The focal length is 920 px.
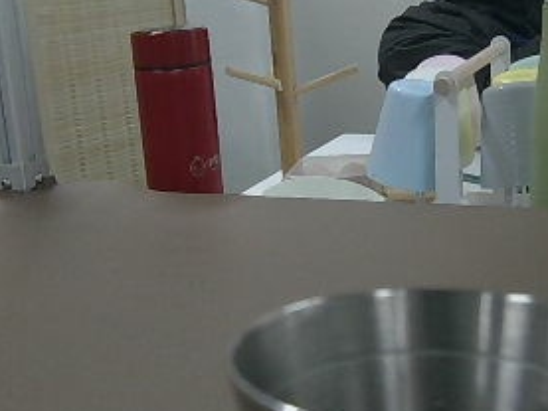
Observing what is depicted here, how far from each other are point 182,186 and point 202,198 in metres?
0.071

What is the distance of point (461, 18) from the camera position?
1306 mm

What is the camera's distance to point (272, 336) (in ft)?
0.782

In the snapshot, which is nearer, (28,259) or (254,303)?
(254,303)

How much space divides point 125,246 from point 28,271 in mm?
63

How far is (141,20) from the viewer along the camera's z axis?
1827 millimetres

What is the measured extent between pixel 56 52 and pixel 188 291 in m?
1.242

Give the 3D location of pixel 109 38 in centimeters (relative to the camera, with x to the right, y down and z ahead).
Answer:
(-31.1, -31.9, 176.6)

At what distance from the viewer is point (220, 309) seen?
19.27 inches

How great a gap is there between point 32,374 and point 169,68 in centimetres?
35.8

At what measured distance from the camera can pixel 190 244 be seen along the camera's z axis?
1.969 feet

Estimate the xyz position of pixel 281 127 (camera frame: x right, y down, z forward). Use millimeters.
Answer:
(9, -87, 1026)

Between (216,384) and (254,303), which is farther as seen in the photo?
(254,303)

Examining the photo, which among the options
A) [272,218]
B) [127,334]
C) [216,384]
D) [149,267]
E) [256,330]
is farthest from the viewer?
[272,218]

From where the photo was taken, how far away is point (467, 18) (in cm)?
130.4

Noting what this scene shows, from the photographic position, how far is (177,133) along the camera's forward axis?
757 millimetres

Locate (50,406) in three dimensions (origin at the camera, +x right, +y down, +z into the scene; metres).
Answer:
(-0.095, 0.085, 0.406)

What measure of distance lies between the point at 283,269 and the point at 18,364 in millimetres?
159

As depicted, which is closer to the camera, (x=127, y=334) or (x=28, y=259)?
(x=127, y=334)

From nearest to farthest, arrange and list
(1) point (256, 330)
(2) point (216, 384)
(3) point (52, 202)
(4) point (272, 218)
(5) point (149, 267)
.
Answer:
(1) point (256, 330), (2) point (216, 384), (5) point (149, 267), (4) point (272, 218), (3) point (52, 202)

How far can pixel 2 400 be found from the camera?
16.32 inches

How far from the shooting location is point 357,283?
1.667ft

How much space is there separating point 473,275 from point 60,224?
31.1cm
